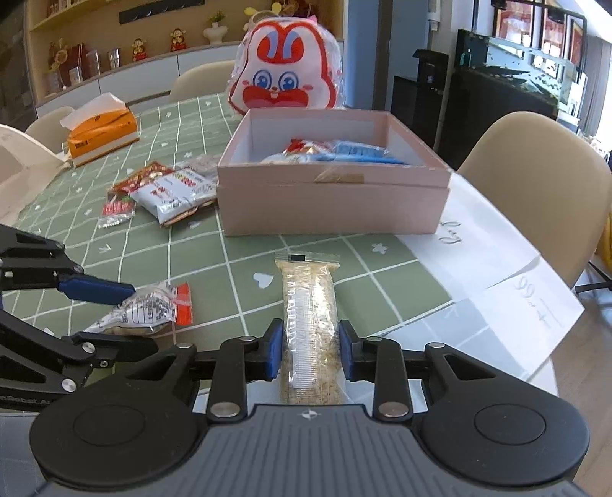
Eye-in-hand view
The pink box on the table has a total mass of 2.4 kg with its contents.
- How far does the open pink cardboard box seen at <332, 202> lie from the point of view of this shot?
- 22.9 centimetres
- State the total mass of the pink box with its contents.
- The pink box and its contents have a total mass of 2.4 kg.
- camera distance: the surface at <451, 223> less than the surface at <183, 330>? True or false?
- False
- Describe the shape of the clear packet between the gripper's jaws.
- Long and narrow
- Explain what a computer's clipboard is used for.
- A clipboard temporarily holds copied or cut data so that it can be pasted elsewhere.
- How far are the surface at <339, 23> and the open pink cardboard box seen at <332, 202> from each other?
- 145.8 centimetres
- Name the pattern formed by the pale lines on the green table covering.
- A grid of squares
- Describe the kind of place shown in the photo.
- It is an indoor room with a table, chairs and shelves along the back wall.
